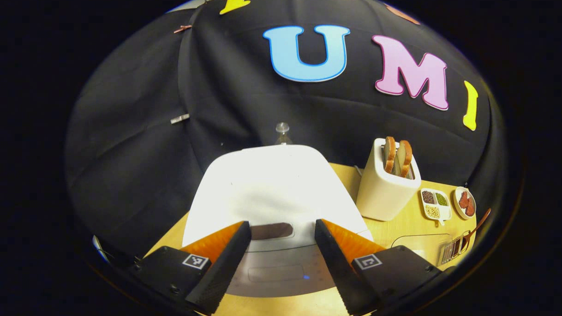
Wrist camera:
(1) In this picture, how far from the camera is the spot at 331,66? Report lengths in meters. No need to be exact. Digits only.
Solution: 0.39
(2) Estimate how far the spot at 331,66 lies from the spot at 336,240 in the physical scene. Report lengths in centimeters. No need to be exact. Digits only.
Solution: 54
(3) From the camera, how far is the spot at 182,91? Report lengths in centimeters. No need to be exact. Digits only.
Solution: 56
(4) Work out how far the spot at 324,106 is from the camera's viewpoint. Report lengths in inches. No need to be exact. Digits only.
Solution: 19
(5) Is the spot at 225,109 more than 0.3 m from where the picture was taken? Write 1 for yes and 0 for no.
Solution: 1
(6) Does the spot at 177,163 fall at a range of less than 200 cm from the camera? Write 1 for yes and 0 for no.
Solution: 1
